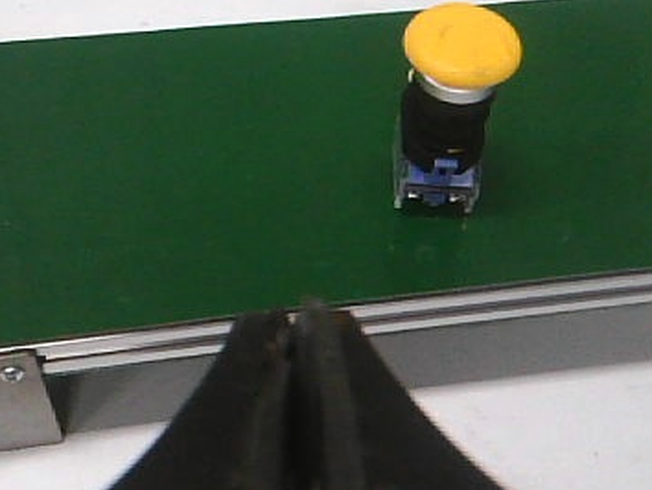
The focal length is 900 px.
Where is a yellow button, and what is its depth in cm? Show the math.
Position in the image: (465, 46)
Edge pixels: (404, 45), (520, 45)
Span in the image = 520 − 404 = 116 px
Real span ≈ 3.6 cm
Distance from the camera = focal length × real span ÷ span in the image = 900 × 3.6 ÷ 116 = 27.9 cm
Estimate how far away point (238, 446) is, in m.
0.083
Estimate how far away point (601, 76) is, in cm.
39.2
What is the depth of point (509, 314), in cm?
33.1
